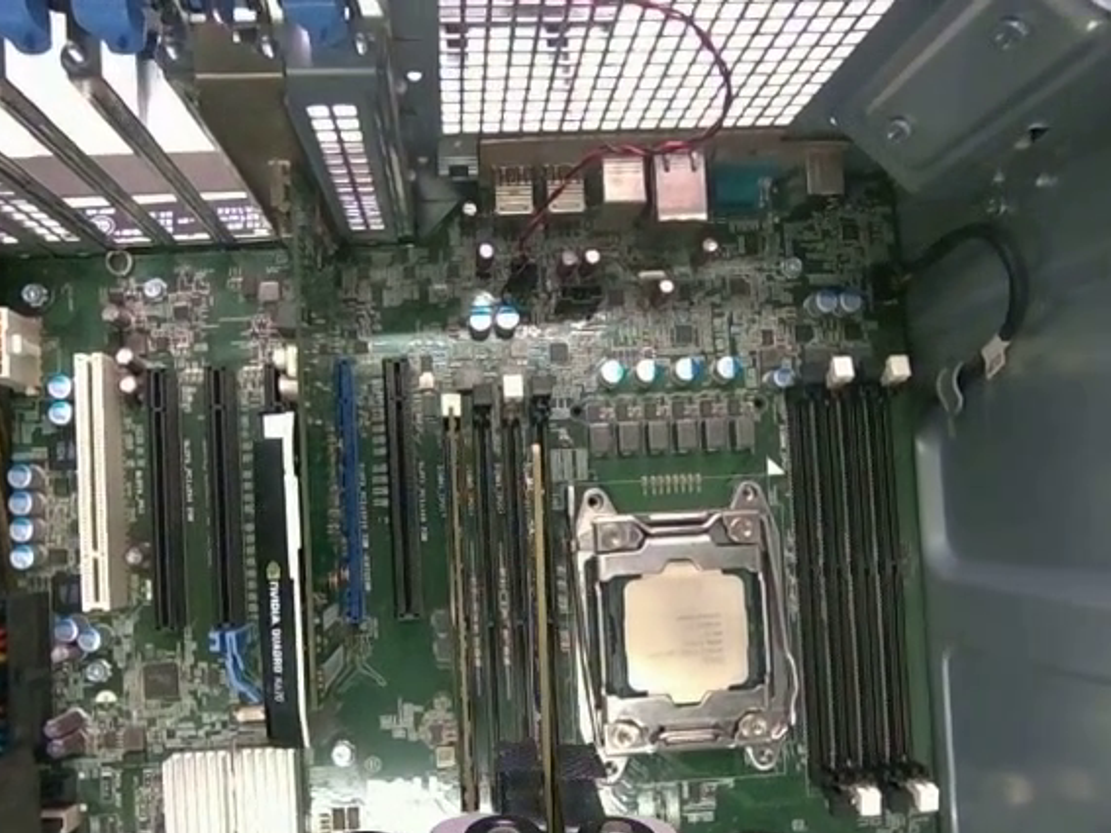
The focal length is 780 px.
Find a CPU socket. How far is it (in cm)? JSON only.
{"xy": [684, 651], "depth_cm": 26.8}
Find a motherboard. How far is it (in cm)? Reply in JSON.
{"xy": [367, 490], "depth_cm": 27.2}
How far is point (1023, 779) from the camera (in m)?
0.237
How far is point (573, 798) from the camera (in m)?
0.134
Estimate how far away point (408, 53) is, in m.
0.192
